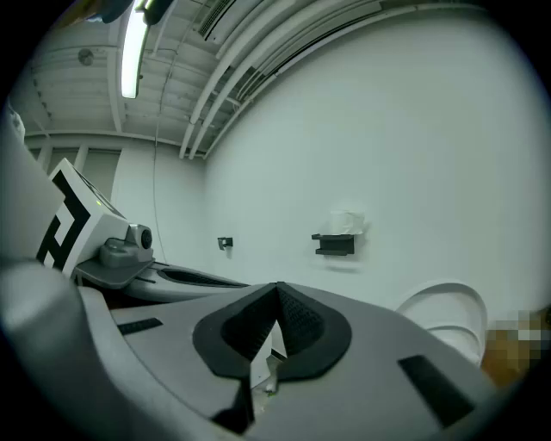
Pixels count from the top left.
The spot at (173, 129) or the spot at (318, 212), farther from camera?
The spot at (173, 129).
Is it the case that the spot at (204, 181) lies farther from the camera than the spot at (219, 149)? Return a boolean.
True
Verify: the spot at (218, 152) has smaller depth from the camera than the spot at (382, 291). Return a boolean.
False
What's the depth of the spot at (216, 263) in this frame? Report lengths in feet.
About 5.6 feet.
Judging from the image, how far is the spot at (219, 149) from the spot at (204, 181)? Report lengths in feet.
About 2.6 feet.
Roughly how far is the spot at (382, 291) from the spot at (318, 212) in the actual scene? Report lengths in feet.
About 1.6 feet.
